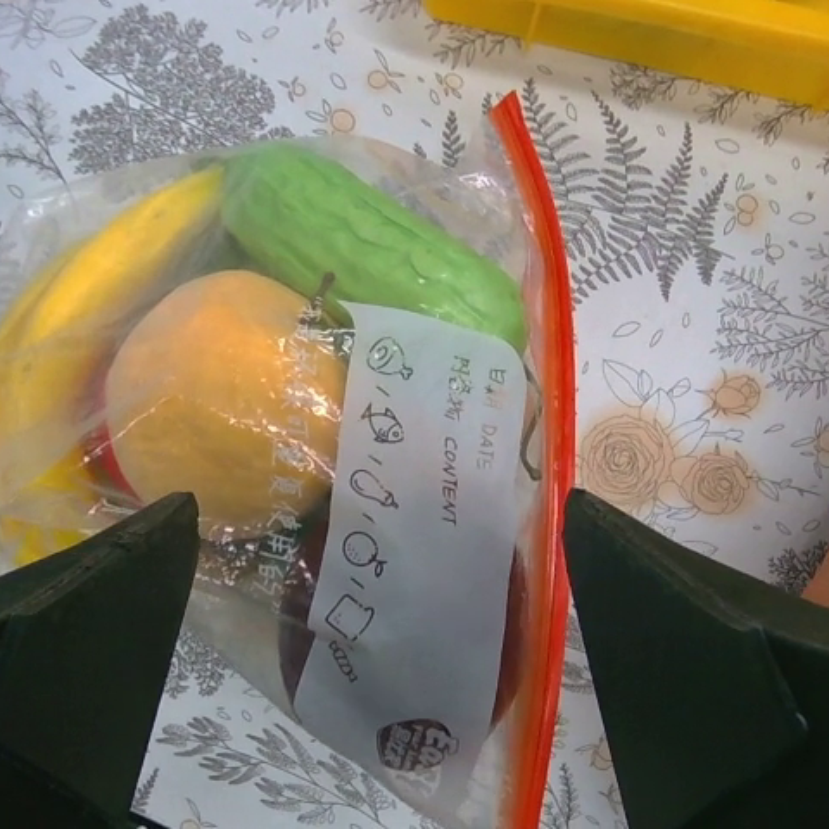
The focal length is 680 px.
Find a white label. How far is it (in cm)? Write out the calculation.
Pixel: (406, 617)
Opposite edges: (385, 770), (444, 323)
Size in pixels = sqrt((444 - 385)^2 + (770 - 323)^2) = 451 px
Physical size ≈ 12.1 cm
Depth = focal length * physical size / size in pixels = 680 * 12.1 / 451 = 18.2 cm
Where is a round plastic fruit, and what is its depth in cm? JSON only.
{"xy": [221, 392], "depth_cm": 17.4}
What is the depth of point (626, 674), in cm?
11.2
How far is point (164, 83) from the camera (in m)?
0.306
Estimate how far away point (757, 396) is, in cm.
29.3
